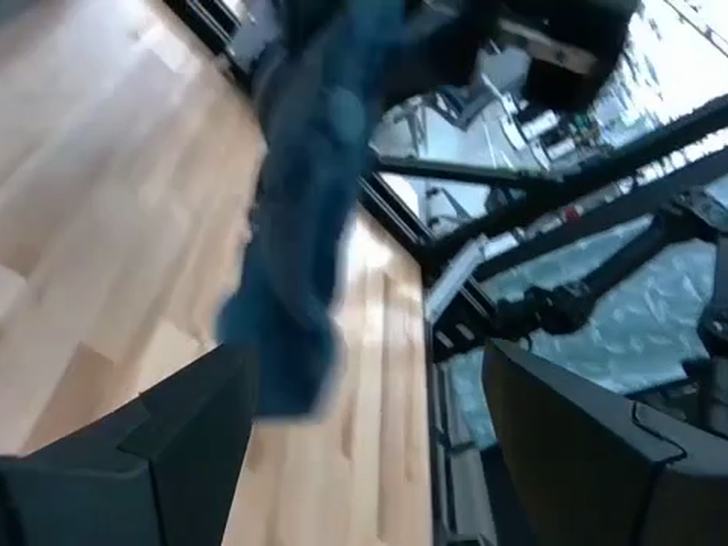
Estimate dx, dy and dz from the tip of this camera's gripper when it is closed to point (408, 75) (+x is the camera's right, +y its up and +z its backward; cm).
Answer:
(1.8, 11.8, -13.6)

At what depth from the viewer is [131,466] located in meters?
0.052

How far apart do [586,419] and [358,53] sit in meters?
0.146

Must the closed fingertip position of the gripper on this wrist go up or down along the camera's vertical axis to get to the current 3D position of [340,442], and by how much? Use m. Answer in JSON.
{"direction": "down", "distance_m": 0.139}

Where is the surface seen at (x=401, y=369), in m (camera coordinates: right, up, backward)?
(0.045, -0.119, -0.608)

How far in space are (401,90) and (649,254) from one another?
0.710m

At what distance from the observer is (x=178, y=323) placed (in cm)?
36.4

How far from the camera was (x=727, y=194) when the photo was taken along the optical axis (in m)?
2.303

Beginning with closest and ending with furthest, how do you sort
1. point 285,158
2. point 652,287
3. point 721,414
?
point 285,158 < point 721,414 < point 652,287

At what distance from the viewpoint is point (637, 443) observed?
6.5 cm

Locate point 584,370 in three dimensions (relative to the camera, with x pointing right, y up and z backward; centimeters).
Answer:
(103.5, -46.1, -236.2)

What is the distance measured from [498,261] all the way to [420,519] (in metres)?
2.579

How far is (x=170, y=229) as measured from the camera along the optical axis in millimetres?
396

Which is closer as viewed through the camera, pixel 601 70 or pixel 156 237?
pixel 601 70

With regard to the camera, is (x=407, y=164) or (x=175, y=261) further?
(x=407, y=164)

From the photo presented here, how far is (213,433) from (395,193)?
2.393 ft

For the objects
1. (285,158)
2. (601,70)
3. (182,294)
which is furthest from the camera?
(182,294)

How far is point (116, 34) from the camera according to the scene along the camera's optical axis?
0.439 metres

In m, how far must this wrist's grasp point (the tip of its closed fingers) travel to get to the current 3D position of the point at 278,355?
0.084

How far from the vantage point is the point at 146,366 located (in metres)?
0.327

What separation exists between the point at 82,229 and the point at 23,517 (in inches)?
13.58

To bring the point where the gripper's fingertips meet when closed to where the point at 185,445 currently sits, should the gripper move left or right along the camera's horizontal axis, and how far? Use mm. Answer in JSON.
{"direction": "left", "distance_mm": 27}

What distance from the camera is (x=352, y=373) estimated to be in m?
0.523

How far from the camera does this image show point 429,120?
12.026 feet

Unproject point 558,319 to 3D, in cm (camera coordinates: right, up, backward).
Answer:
(33.9, -8.1, -87.7)

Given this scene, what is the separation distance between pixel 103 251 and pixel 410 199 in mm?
581

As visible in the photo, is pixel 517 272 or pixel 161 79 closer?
pixel 161 79
